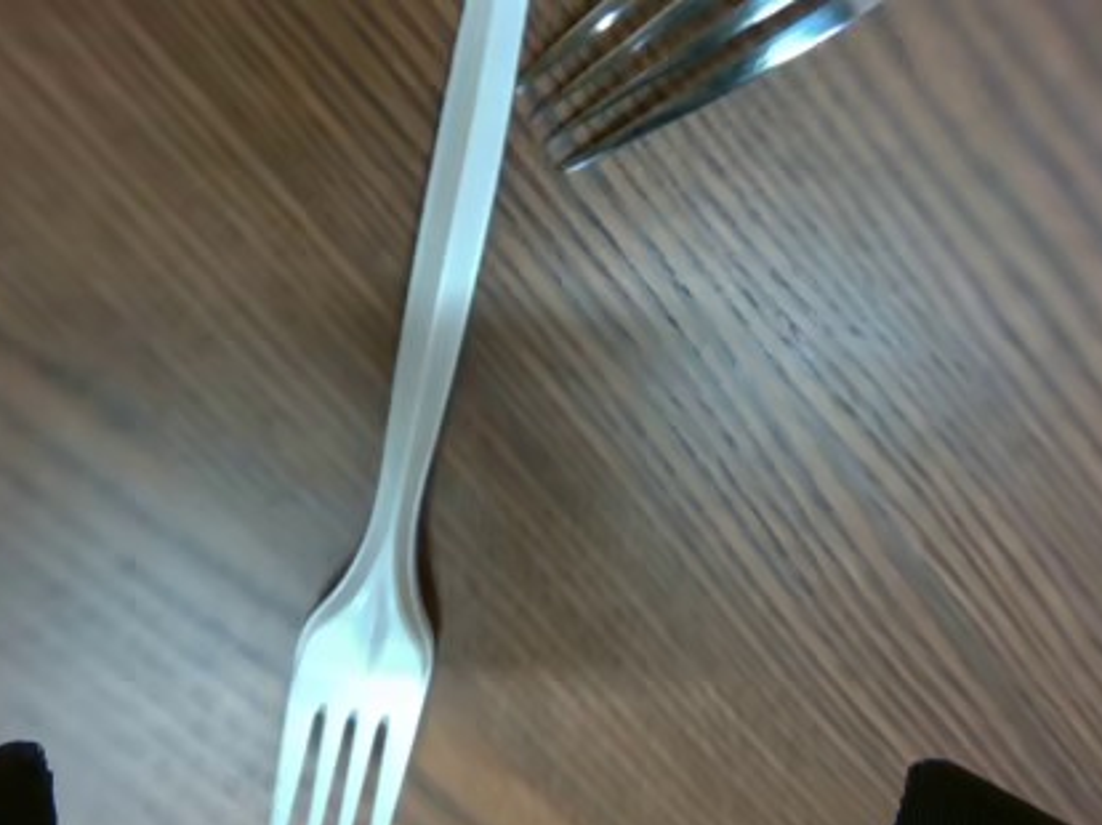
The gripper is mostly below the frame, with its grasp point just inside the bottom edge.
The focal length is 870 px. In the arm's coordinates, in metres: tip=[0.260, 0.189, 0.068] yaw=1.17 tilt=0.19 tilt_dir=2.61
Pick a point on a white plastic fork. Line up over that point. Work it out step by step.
White plastic fork: pixel (366, 640)
Spot straight below the gripper: (465, 555)
Offset right in the image ≈ -0.020 m
Offset up in the image ≈ -0.017 m
Image right, in the arm's axes = (cos(yaw), sin(yaw)) = (cos(1.17), sin(1.17)) = (0.390, 0.921)
Image up, in the arm's axes = (-sin(yaw), cos(yaw)) = (-0.921, 0.390)
Move = offset right × image right + offset up × image up = -0.020 × (0.390, 0.921) + (-0.017) × (-0.921, 0.390) = (0.008, -0.025) m
New position = tip + move = (0.260, 0.189) + (0.008, -0.025) = (0.268, 0.164) m
Distance to move = √(0.008² + (-0.025)²) = 0.026 m
Lined up before moving (within 0.02 m)? 0.026 ≥ 0.02, so no
